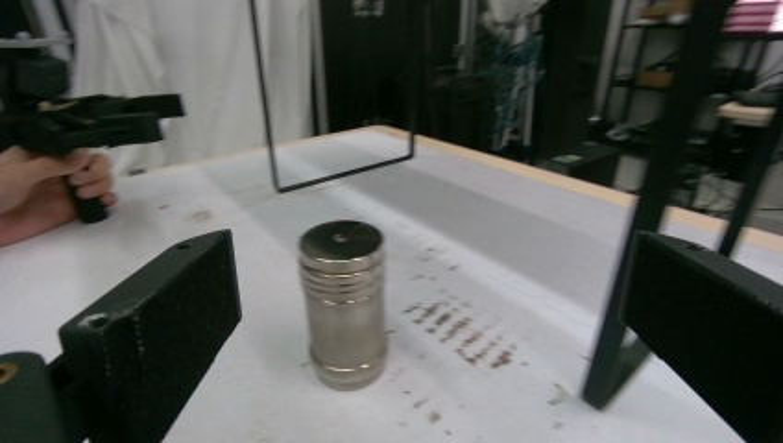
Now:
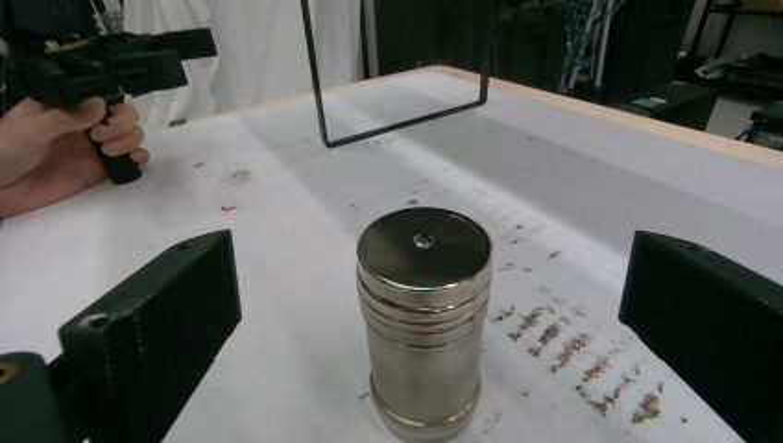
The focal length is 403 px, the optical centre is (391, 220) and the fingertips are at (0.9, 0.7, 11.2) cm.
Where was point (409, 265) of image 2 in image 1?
[331, 250]
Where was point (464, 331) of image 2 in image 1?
[368, 292]
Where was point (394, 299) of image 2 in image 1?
[322, 269]
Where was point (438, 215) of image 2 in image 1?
[353, 224]
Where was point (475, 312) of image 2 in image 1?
[374, 279]
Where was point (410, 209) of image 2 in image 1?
[335, 221]
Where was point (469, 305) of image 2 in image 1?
[370, 273]
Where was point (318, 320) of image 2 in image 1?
[270, 318]
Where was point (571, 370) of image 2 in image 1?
[455, 340]
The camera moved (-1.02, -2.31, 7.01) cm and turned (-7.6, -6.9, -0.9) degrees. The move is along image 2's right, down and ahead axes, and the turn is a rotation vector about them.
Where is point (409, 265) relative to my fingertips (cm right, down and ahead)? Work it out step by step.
Match in image 1: (331, 250)
Lens distortion: small
Corrected for the turn = (331, 250) rotated by (7.6, 6.9, 0.9) degrees = (380, 196)
Parallax in y = 196 - 265 = -69 px
Pixels from centre = 196 - 220 = -24 px
Depth = (focal length × move down - pixels from centre × move ahead) / parallax = (403 × (-2.31) - (-24) × 7.01) / (-69) = (-930.93 - (-168.24)) / (-69) = -762.69 / (-69) = 11.1 cm
Right of the camera = (x - centre x) × depth / focal length = (409 - 391) × 11.1 / 403 = 0.5 cm
Down from the camera = (y - centre y) × depth / focal length = (265 - 220) × 11.1 / 403 = 1.2 cm
From the fingertips = (right, down, depth) - fingertips = (0.5, 1.2, 11.1) - (0.9, 0.7, 11.2) = (-0.4, 0.5, -0.1) cm
Between the fingers? yes
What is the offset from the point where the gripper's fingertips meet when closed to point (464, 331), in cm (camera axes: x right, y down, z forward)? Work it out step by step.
Match in image 1: (368, 292)
Lens distortion: small
Corrected for the turn = (368, 292) rotated by (7.6, 6.9, 0.9) degrees = (416, 238)
Parallax in y = 238 - 331 = -93 px
Pixels from centre = 238 - 220 = 18 px
Depth = (focal length × move down - pixels from centre × move ahead) / parallax = (403 × (-2.31) - 18 × 7.01) / (-93) = (-930.93 - 126.18) / (-93) = -1057.11 / (-93) = 11.4 cm
Right of the camera = (x - centre x) × depth / focal length = (464 - 391) × 11.4 / 403 = 2.1 cm
Down from the camera = (y - centre y) × depth / focal length = (331 - 220) × 11.4 / 403 = 3.1 cm
From the fingertips = (right, down, depth) - fingertips = (2.1, 3.1, 11.4) - (0.9, 0.7, 11.2) = (1.2, 2.4, 0.2) cm
Between the fingers? no
